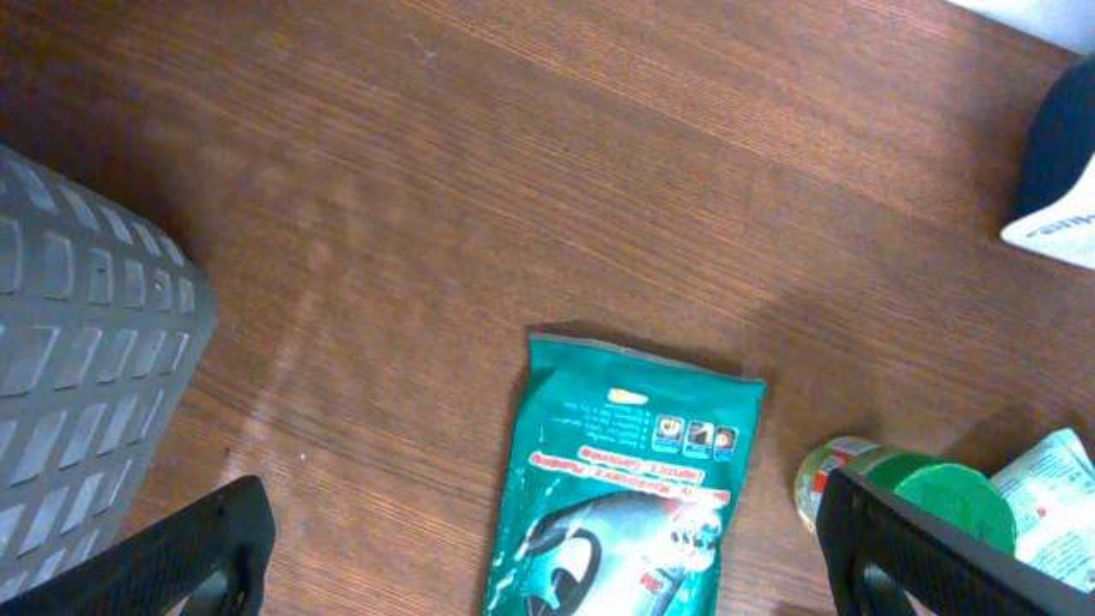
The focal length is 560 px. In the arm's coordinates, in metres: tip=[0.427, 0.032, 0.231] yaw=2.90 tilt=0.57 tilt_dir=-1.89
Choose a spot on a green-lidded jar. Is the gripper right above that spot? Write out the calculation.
Green-lidded jar: pixel (933, 481)
Where the gripper would land: (527, 410)
Offset right in the picture ≈ 0.188 m
Offset up in the picture ≈ -0.028 m
Picture right, in the arm's axes = (cos(yaw), sin(yaw)) = (cos(2.90), sin(2.90)) = (-0.971, 0.239)
Picture up, in the arm's axes = (-sin(yaw), cos(yaw)) = (-0.239, -0.971)
Move = offset right × picture right + offset up × picture up = 0.188 × (-0.971, 0.239) + (-0.028) × (-0.239, -0.971) = (-0.176, 0.072) m
New position = tip + move = (0.427, 0.032) + (-0.176, 0.072) = (0.251, 0.104) m
Length of the move = √((-0.176)² + 0.072²) = 0.190 m
Lined up (within 0.02 m)? 0.190 ≥ 0.02, so no
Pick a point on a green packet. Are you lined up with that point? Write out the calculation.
Green packet: pixel (637, 421)
Where the gripper would land: (527, 410)
Offset right in the picture ≈ 0.061 m
Offset up in the picture ≈ -0.006 m
Picture right, in the arm's axes = (cos(yaw), sin(yaw)) = (cos(2.90), sin(2.90)) = (-0.971, 0.239)
Picture up, in the arm's axes = (-sin(yaw), cos(yaw)) = (-0.239, -0.971)
Move = offset right × picture right + offset up × picture up = 0.061 × (-0.971, 0.239) + (-0.006) × (-0.239, -0.971) = (-0.058, 0.020) m
New position = tip + move = (0.427, 0.032) + (-0.058, 0.020) = (0.369, 0.052) m
Length of the move = √((-0.058)² + 0.020²) = 0.061 m
Lined up (within 0.02 m)? 0.061 ≥ 0.02, so no
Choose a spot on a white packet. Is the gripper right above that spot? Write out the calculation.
White packet: pixel (1044, 485)
Where the gripper would land: (527, 410)
Offset right in the picture ≈ 0.297 m
Offset up in the picture ≈ -0.040 m
Picture right, in the arm's axes = (cos(yaw), sin(yaw)) = (cos(2.90), sin(2.90)) = (-0.971, 0.239)
Picture up, in the arm's axes = (-sin(yaw), cos(yaw)) = (-0.239, -0.971)
Move = offset right × picture right + offset up × picture up = 0.297 × (-0.971, 0.239) + (-0.040) × (-0.239, -0.971) = (-0.279, 0.110) m
New position = tip + move = (0.427, 0.032) + (-0.279, 0.110) = (0.148, 0.142) m
Length of the move = √((-0.279)² + 0.110²) = 0.300 m
Lined up (within 0.02 m)? 0.300 ≥ 0.02, so no
